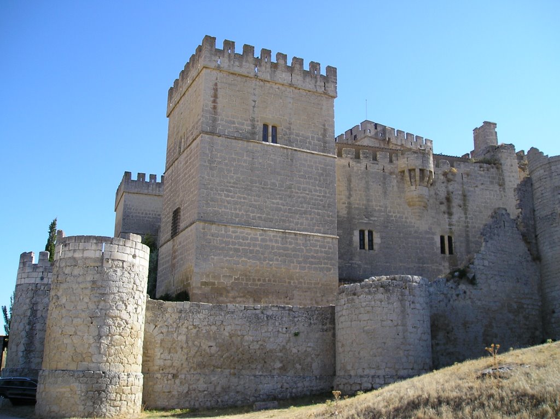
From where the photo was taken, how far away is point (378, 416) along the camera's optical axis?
1120 cm

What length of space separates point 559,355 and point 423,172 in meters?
12.9

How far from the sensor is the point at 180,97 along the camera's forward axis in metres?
22.6

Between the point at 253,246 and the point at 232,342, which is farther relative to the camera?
the point at 253,246

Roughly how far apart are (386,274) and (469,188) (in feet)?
16.9

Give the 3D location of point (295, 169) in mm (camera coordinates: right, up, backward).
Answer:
(490, 1293, -20922)

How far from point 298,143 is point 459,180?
23.6ft

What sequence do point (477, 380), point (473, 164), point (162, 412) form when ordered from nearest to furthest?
point (477, 380)
point (162, 412)
point (473, 164)

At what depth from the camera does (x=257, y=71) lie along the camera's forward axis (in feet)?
70.0

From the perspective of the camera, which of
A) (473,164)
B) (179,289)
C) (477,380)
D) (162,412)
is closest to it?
(477,380)

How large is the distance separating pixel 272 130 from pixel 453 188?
7.87 metres

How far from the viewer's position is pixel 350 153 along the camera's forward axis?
23344 millimetres

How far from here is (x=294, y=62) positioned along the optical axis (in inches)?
870

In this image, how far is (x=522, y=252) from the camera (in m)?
19.3

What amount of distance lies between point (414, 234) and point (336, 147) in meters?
4.28

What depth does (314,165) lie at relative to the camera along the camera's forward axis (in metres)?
21.3

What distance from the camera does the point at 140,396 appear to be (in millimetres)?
14250

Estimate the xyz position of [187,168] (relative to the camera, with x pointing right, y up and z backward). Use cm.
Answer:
(-301, 132, -2083)

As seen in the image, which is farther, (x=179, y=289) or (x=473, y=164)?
(x=473, y=164)

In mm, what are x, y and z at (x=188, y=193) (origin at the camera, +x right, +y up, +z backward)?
(-2902, 494, -20328)

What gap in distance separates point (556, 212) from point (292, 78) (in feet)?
31.1

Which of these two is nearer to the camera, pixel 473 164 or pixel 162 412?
pixel 162 412

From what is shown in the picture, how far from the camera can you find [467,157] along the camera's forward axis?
27500 mm
